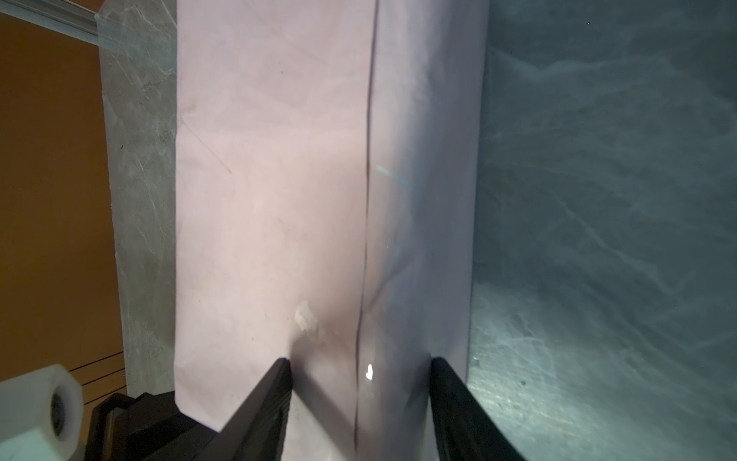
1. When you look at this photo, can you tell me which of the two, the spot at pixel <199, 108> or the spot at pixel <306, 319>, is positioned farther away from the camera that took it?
the spot at pixel <199, 108>
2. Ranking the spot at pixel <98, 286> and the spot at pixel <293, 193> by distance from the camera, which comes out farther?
the spot at pixel <98, 286>
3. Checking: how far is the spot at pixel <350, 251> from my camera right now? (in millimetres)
78 mm
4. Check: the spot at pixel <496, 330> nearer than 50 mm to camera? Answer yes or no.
no
